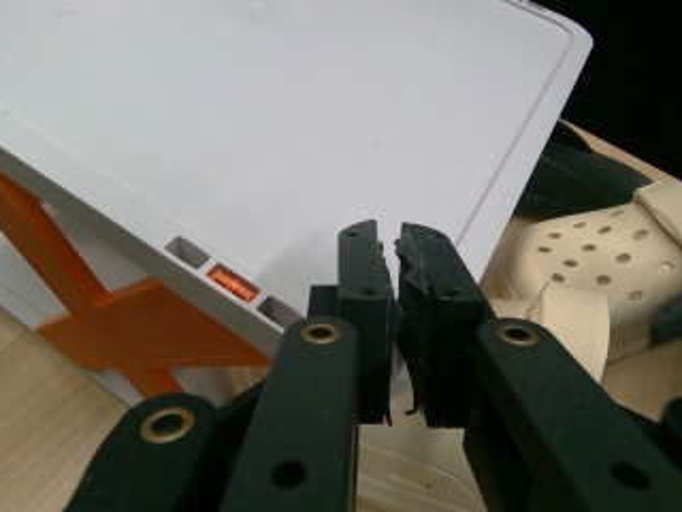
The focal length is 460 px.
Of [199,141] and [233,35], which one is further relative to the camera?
[233,35]

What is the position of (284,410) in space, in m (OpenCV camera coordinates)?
(-0.007, 0.019, 0.057)

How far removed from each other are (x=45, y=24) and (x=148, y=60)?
38 mm

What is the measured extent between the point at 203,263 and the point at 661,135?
681 mm

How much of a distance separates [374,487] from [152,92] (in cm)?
21.6

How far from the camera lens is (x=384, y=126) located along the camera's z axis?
6.27 inches

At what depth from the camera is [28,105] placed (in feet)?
0.43

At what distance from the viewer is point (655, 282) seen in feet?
0.92

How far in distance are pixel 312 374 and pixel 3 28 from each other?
6.53 inches

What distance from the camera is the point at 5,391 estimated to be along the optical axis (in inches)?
9.41

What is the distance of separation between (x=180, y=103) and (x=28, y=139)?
0.04m

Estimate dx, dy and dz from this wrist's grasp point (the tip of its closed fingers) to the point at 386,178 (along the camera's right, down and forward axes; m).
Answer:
(0.004, -0.026, 0.032)

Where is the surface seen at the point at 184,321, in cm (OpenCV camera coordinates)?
(-4.2, 1.8, 12.5)

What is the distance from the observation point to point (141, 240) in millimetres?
107

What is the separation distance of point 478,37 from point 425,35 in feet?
0.09

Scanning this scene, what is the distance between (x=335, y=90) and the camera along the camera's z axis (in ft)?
0.55

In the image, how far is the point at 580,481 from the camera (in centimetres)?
4.6

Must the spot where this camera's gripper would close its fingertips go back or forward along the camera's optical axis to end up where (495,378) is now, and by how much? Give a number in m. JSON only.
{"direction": "back", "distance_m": 0.047}

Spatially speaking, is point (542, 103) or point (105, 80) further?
point (542, 103)

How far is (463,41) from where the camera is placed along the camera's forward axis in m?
0.21

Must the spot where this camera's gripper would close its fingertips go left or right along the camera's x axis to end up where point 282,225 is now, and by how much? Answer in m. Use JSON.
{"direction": "left", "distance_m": 0.026}

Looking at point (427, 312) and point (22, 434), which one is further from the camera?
point (22, 434)

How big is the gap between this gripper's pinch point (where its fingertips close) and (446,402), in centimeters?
3.9

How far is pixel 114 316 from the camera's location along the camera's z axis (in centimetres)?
15.5

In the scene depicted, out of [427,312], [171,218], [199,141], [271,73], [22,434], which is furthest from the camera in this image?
[22,434]

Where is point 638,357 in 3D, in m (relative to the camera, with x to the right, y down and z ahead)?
(0.216, 0.074, 0.333)

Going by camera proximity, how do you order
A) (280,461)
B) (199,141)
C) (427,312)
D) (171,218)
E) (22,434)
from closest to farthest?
1. (280,461)
2. (427,312)
3. (171,218)
4. (199,141)
5. (22,434)
